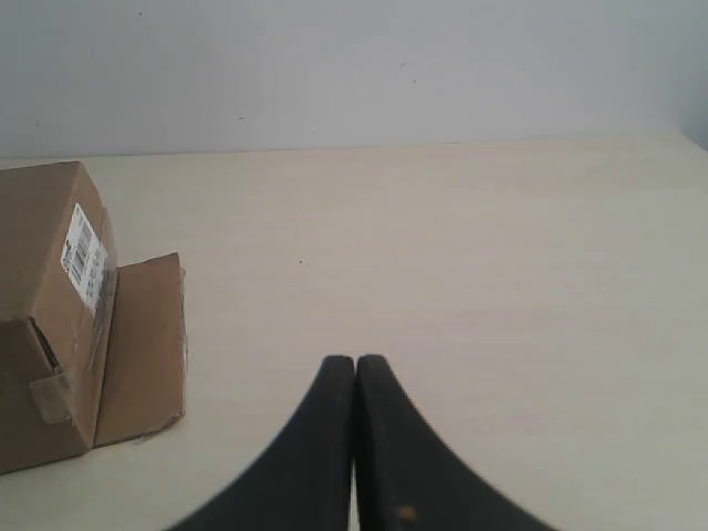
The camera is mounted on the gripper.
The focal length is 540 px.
The gripper needs to line up with the white printed label at pixel 85,257; what side-to-side move does that take?
Options: 17.4 cm to the left | 17.4 cm to the right

17.4 cm to the left

